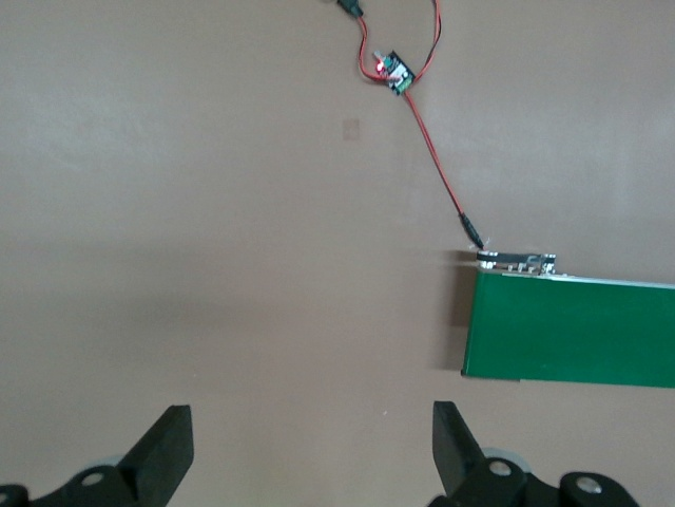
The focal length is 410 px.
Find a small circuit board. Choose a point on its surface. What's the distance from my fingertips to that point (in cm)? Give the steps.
Where the fingertips would meet: pixel (315, 412), depth ≈ 16.4 cm
Small circuit board: pixel (390, 66), depth ≈ 55.6 cm
Ahead = object depth - fingertip depth = 55.6 - 16.4 = 39.2 cm
Right of the fingertips ≈ 7.9 cm
Down from the fingertips ≈ -32.4 cm
Straight-line distance = sqrt(ahead^2 + right^2 + down^2) = sqrt(39.2^2 + 7.9^2 + (-32.4)^2) = 51.5 cm
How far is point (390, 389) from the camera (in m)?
0.645
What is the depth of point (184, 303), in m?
0.609
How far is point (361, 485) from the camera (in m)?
0.674
